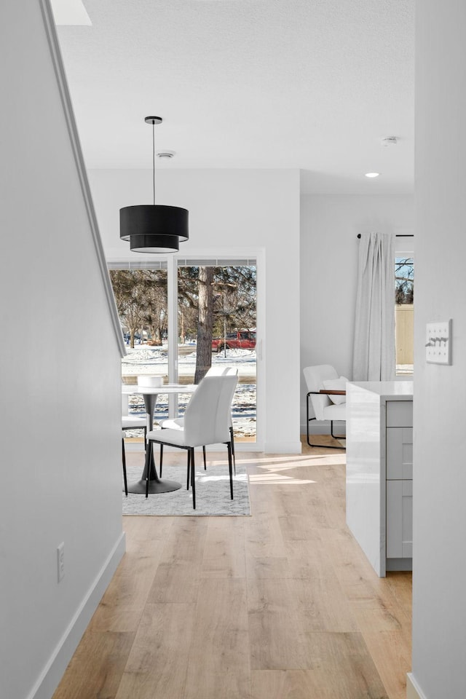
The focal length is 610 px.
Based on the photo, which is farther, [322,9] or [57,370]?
[322,9]

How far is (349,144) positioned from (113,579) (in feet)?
12.9

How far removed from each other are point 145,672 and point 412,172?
5301mm

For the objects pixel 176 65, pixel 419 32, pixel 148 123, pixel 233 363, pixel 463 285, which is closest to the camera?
pixel 463 285

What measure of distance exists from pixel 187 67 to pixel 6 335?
8.96 ft

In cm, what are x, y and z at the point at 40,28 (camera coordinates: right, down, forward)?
(-59, -98, 188)

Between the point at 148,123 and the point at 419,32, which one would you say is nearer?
the point at 419,32

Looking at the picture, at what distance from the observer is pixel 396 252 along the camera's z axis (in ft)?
23.0

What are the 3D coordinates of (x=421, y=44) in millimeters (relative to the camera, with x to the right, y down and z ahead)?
(555, -900, 1809)

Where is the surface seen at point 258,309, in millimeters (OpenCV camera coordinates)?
(254, -390, 6035)

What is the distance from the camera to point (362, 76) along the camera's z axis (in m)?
3.83

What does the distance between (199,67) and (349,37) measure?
0.91 metres

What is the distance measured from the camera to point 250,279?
6.07 meters

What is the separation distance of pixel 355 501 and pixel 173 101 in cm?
289

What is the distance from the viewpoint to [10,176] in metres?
1.62

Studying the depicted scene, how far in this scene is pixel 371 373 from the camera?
682cm

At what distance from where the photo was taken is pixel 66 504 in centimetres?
212

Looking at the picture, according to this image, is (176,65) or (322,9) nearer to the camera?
(322,9)

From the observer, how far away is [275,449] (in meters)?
5.95

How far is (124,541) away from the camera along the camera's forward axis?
3.19 m

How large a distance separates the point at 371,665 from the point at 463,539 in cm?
87

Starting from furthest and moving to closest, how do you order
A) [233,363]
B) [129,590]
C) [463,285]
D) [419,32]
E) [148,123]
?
[233,363], [148,123], [129,590], [419,32], [463,285]

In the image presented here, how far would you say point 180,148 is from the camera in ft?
17.2
